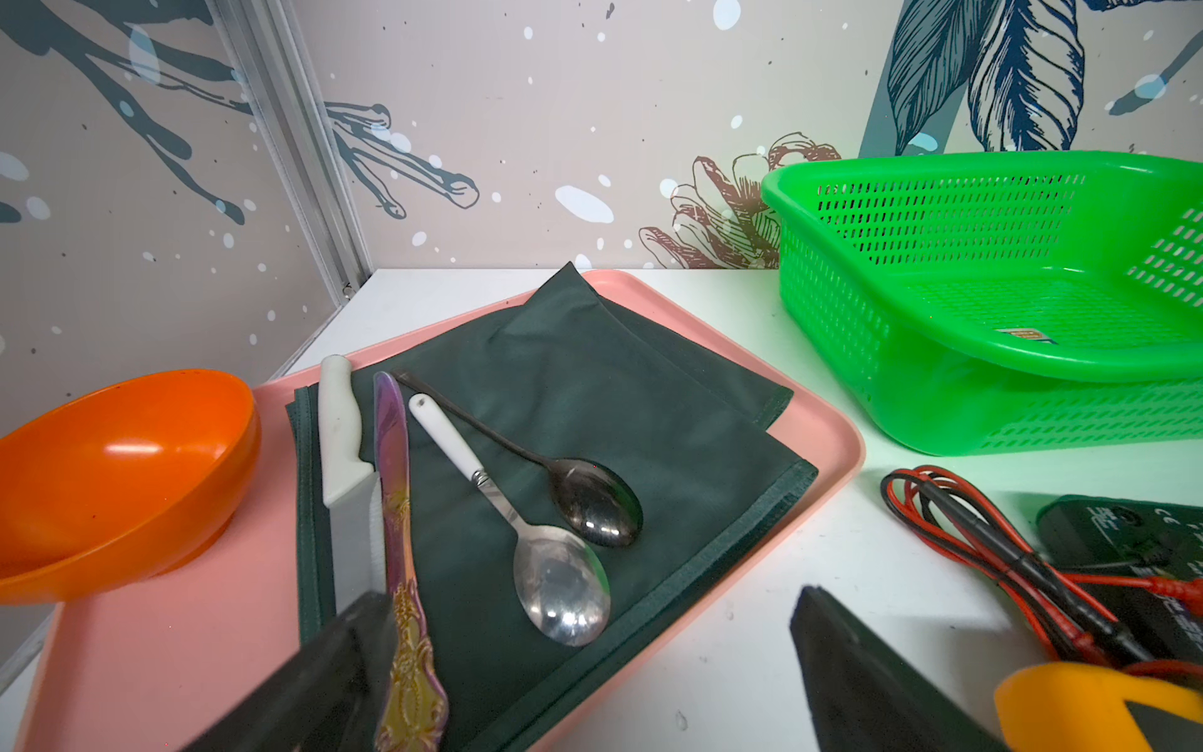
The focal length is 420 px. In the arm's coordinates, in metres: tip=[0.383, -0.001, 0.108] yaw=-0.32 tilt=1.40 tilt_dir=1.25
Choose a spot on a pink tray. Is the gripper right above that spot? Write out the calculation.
Pink tray: pixel (156, 651)
Where the gripper would land: (598, 743)
Error right in the picture ≈ -0.186 m
Error up in the picture ≈ 0.029 m
Picture right, in the arm's axes = (cos(yaw), sin(yaw)) = (cos(-0.32), sin(-0.32)) = (0.949, -0.315)
Picture up, in the arm's axes = (-sin(yaw), cos(yaw)) = (0.315, 0.949)
Move = error right × picture right + error up × picture up = -0.186 × (0.949, -0.315) + 0.029 × (0.315, 0.949) = (-0.167, 0.086) m
Goal = tip + move = (0.383, -0.001) + (-0.167, 0.086) = (0.216, 0.085) m
Length of the move = √((-0.167)² + 0.086²) = 0.188 m
Lined up (within 0.02 m)? 0.188 ≥ 0.02, so no
